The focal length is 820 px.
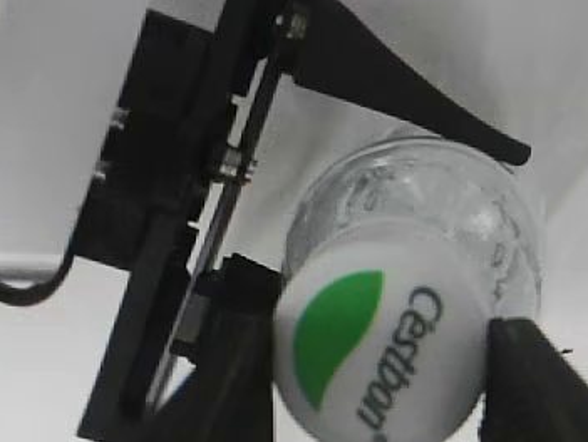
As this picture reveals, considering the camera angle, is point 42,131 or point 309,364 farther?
point 42,131

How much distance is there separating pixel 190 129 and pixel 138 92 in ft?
0.04

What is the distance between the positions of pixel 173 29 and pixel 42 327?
6.75 inches

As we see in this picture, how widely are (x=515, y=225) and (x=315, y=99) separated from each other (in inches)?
5.26

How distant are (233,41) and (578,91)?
0.13 meters

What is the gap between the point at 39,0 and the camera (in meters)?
0.13

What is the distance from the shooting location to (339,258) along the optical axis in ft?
0.36

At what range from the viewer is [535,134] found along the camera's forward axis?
271 mm

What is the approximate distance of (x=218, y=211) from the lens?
8.66 inches

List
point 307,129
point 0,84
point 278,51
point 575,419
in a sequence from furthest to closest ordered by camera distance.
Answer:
point 307,129
point 278,51
point 0,84
point 575,419

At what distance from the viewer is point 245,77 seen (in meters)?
0.20

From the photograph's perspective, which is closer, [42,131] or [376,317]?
[376,317]

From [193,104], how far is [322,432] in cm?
9.9

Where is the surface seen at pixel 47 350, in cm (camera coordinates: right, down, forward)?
(-9.3, 5.0, 33.1)

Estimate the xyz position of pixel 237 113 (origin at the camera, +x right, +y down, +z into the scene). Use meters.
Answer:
(-0.014, -0.026, 0.202)

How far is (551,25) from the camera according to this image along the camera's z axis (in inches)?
10.36

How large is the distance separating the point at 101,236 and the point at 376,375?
10.9 centimetres

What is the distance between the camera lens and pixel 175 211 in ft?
0.62

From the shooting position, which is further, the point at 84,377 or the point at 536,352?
the point at 84,377

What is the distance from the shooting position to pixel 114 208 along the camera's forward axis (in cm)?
19.3

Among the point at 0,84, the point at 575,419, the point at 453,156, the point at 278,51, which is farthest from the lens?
the point at 278,51

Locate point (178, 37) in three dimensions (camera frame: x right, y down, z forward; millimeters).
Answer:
(-26, -42, 194)

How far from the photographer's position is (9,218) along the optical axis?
137mm
